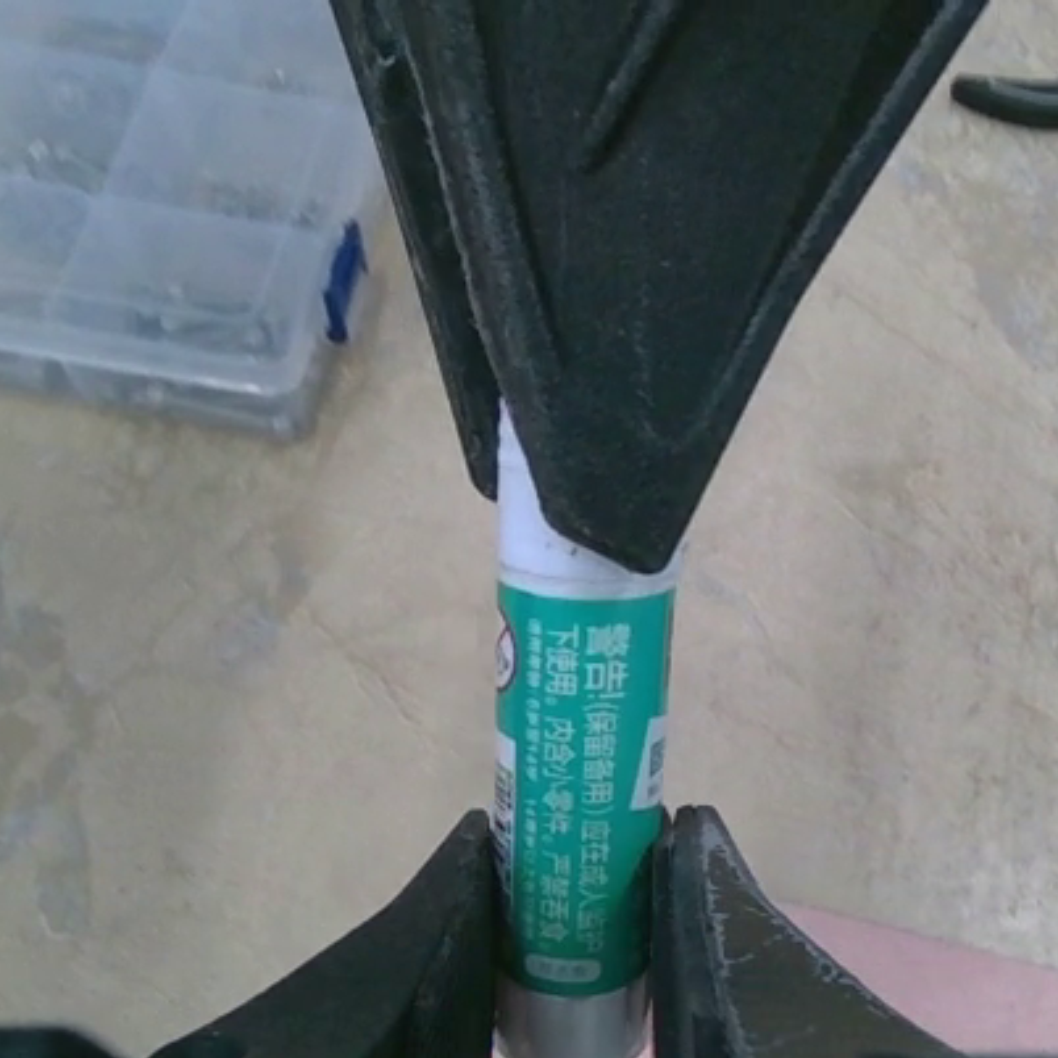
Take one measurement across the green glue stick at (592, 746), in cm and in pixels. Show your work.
Real size ~ 1.8 cm
Endpoints: (497, 745), (662, 748)
Size in the image = sqrt((662 - 497)**2 + (748 - 745)**2) = 165 px
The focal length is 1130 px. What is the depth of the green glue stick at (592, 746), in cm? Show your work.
Distance = focal length * real size / size in the image = 1130 * 1.8 / 165 = 12.3 cm
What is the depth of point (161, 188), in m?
0.321
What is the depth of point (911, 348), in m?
0.380
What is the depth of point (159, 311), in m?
0.306
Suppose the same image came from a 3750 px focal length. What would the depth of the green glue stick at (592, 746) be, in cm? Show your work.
Distance = focal length * real size / size in the image = 3750 * 1.8 / 165 = 40.9 cm
